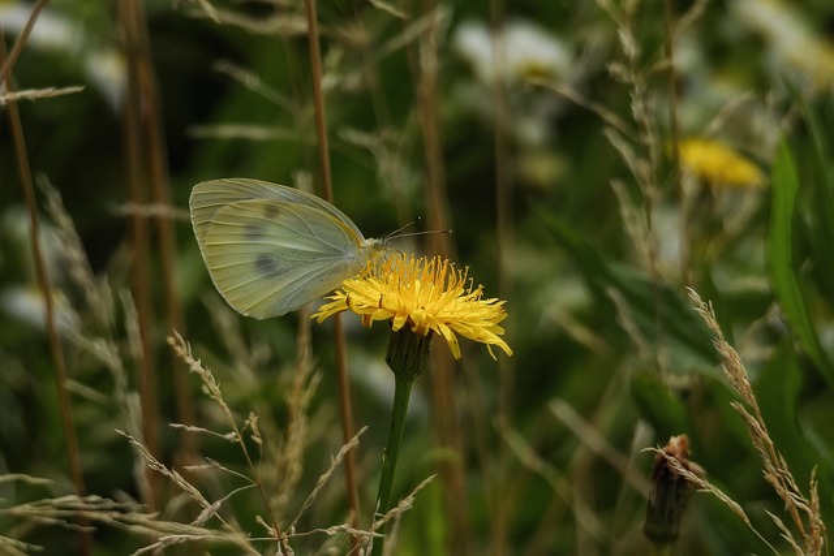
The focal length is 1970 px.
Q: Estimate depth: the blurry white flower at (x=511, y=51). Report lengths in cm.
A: 67.8 cm, roughly.
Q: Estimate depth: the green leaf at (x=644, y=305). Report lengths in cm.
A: 41.8 cm, roughly.
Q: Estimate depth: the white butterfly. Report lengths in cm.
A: 38.2 cm, roughly.
